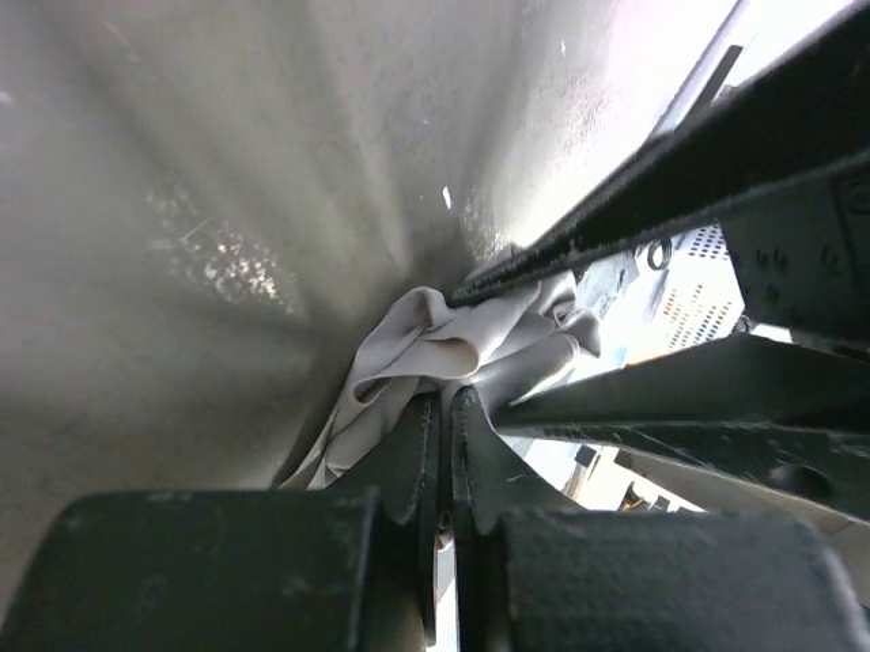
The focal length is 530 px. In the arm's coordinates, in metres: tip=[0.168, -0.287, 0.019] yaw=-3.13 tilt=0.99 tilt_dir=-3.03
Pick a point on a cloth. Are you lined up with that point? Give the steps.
Cloth: at (511, 345)
Where the gripper would land if lowered straight down: (445, 395)
Gap right in the picture ≈ 0.016 m
Gap up in the picture ≈ 0.013 m
Picture right, in the arm's axes = (cos(yaw), sin(yaw)) = (cos(-3.13), sin(-3.13)) = (-1.000, -0.012)
Picture up, in the arm's axes = (-sin(yaw), cos(yaw)) = (0.012, -1.000)
Move = gap right × picture right + gap up × picture up = 0.016 × (-1.000, -0.012) + 0.013 × (0.012, -1.000) = (-0.016, -0.013) m
New position = tip + move = (0.168, -0.287) + (-0.016, -0.013) = (0.152, -0.300) m
Distance to move = √((-0.016)² + (-0.013)²) = 0.021 m
Lined up (within 0.02 m)? 0.021 ≥ 0.02, so no
